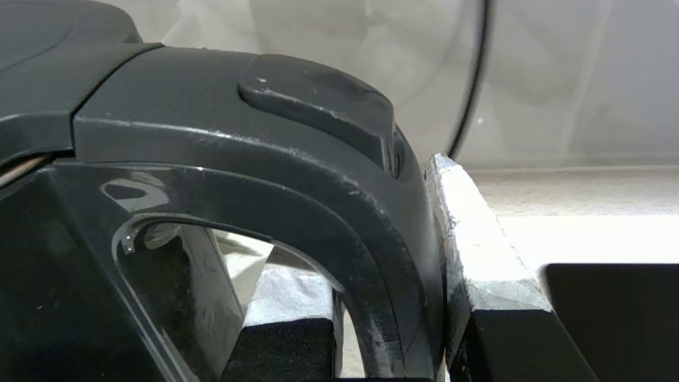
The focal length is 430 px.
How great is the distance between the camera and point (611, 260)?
33.4 centimetres

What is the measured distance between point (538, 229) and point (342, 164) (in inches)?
13.47

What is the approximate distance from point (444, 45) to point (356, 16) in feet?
0.21

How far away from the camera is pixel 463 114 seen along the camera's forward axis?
11.77 inches

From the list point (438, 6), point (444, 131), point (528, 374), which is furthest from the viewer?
point (444, 131)

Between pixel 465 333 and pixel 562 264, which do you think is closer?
pixel 465 333

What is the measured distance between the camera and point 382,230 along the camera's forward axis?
73 millimetres

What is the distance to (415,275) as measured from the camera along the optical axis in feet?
0.26

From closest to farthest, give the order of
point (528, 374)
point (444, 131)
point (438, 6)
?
point (528, 374)
point (438, 6)
point (444, 131)

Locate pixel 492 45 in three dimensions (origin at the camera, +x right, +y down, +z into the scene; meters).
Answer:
(0.103, -0.098, 0.288)

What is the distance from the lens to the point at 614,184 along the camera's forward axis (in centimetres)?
35.5

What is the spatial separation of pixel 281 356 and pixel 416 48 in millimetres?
260

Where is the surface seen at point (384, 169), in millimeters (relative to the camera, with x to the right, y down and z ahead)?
(8, -4, 78)

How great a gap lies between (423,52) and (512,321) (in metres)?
0.25

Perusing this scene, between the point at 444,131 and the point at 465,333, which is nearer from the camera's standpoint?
the point at 465,333

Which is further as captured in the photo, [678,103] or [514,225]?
[514,225]

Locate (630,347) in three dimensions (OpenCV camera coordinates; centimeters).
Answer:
(19.6, 10.6, 28.2)

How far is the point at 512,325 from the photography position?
0.250 feet

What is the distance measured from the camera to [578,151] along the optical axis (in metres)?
0.34

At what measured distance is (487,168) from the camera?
14.23 inches

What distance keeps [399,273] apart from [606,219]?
1.163 feet

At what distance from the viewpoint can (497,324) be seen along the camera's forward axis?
0.251 feet

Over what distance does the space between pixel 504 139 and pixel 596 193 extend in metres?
0.10
